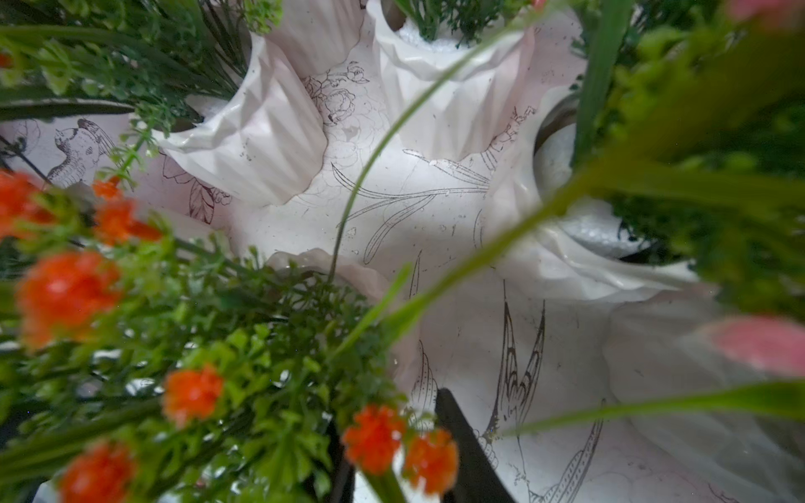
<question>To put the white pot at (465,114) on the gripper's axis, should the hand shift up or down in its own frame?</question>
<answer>up</answer>
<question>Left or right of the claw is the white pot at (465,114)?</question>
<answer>right</answer>
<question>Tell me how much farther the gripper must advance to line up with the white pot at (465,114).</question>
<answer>~10.6 centimeters</answer>
